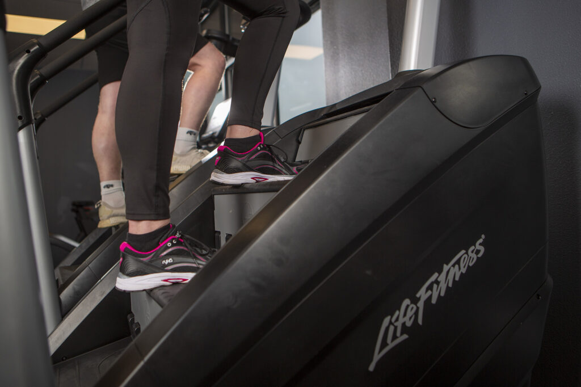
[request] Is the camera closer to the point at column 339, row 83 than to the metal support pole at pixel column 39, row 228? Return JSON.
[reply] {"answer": false}
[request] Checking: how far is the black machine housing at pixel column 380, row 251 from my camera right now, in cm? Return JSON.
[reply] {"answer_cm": 96.1}
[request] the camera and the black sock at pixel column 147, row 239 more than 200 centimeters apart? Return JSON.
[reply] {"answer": false}
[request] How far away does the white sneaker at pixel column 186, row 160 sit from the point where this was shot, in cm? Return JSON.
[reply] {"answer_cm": 201.9}
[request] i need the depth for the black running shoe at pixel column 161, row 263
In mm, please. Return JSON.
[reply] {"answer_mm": 1168}
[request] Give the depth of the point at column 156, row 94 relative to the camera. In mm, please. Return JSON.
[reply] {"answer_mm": 1099}
